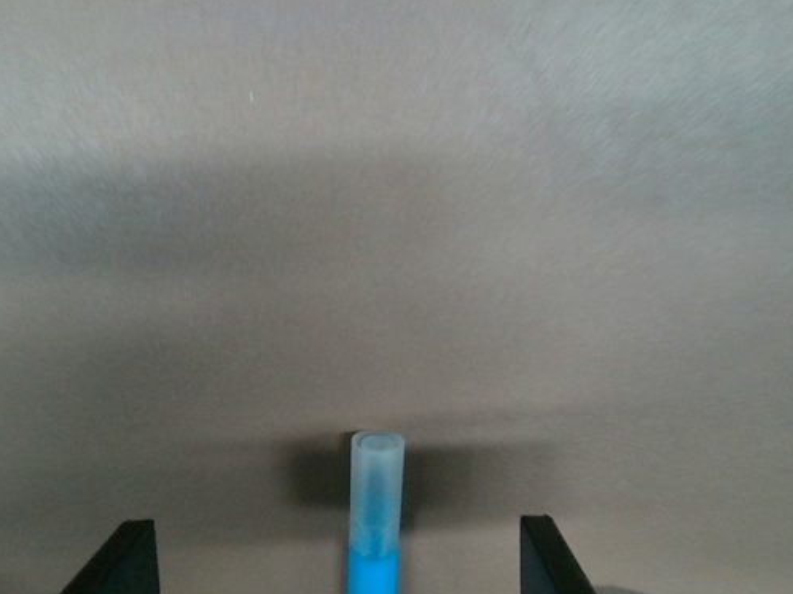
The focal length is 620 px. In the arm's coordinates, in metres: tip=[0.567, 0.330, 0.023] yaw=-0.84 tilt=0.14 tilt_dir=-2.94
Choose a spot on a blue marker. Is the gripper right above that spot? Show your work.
Blue marker: at (378, 453)
Going straight down, the gripper lands at: (347, 486)
Gap right in the image ≈ 0.009 m
Gap up in the image ≈ 0.011 m
Image right, in the arm's axes = (cos(yaw), sin(yaw)) = (cos(-0.84), sin(-0.84)) = (0.667, -0.745)
Image up, in the arm's axes = (-sin(yaw), cos(yaw)) = (0.745, 0.667)
Move = gap right * image right + gap up * image up = 0.009 * (0.667, -0.745) + 0.011 * (0.745, 0.667) = (0.014, 0.001) m
New position = tip + move = (0.567, 0.330) + (0.014, 0.001) = (0.581, 0.331) m
Distance to move = sqrt(0.014^2 + 0.001^2) = 0.014 m
Lined up (within 0.02 m)? 0.014 < 0.02, so yes
